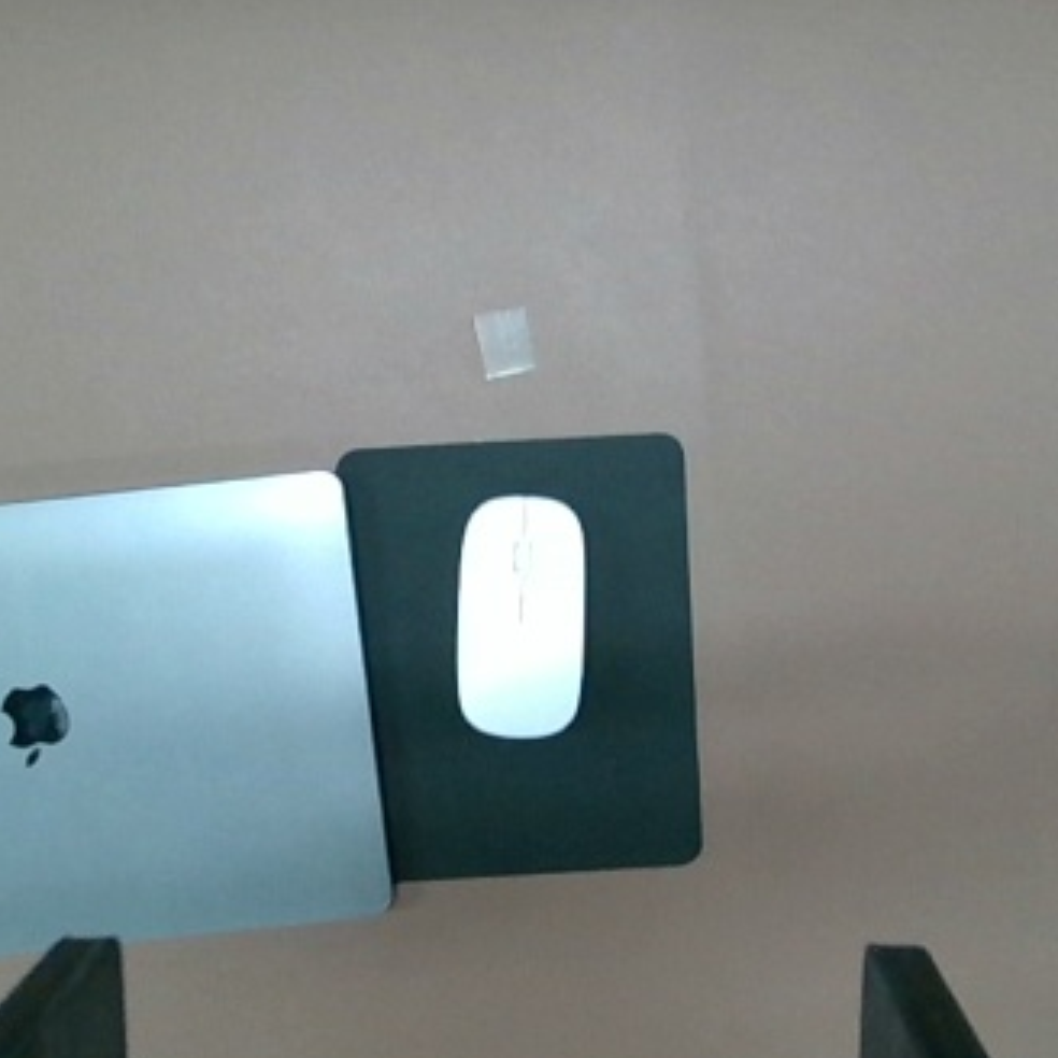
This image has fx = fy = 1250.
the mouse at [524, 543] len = 4.4 inches.
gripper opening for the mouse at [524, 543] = 2.3 inches.
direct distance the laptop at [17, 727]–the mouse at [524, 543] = 9.8 inches.
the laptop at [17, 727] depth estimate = 22.7 inches.
